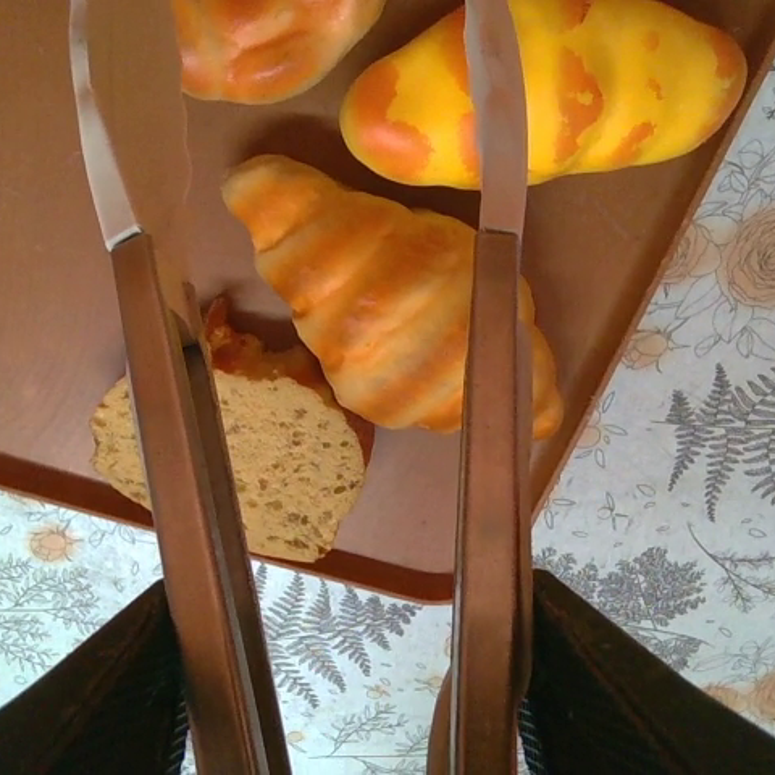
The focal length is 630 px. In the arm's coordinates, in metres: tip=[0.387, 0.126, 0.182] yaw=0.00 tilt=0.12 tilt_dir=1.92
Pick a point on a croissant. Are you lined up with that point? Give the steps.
Croissant: pixel (386, 307)
Going straight down, the gripper lands at: (363, 359)
Offset right in the picture ≈ 0.008 m
Offset up in the picture ≈ 0.018 m
Picture right, in the arm's axes = (cos(yaw), sin(yaw)) = (cos(0.00), sin(0.00)) = (1.000, 0.000)
Picture up, in the arm's axes = (-sin(yaw), cos(yaw)) = (0.000, 1.000)
Move = offset right * picture right + offset up * picture up = 0.008 * (1.000, 0.000) + 0.018 * (0.000, 1.000) = (0.008, 0.018) m
Target = tip + move = (0.387, 0.126) + (0.008, 0.018) = (0.395, 0.144) m
Length of the move = sqrt(0.008^2 + 0.018^2) = 0.01970 m
Lined up (within 0.02 m)? 0.01970 < 0.02, so yes
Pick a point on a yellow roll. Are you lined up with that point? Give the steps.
Yellow roll: pixel (548, 89)
Going straight down, the gripper lands at: (363, 359)
Offset right in the picture ≈ 0.054 m
Offset up in the picture ≈ 0.082 m
Picture right, in the arm's axes = (cos(yaw), sin(yaw)) = (cos(0.00), sin(0.00)) = (1.000, 0.000)
Picture up, in the arm's axes = (-sin(yaw), cos(yaw)) = (0.000, 1.000)
Move = offset right * picture right + offset up * picture up = 0.054 * (1.000, 0.000) + 0.082 * (0.000, 1.000) = (0.054, 0.082) m
Target = tip + move = (0.387, 0.126) + (0.054, 0.082) = (0.441, 0.208) m
Length of the move = sqrt(0.054^2 + 0.082^2) = 0.098 m
Lined up (within 0.02 m)? 0.098 >= 0.02, so no
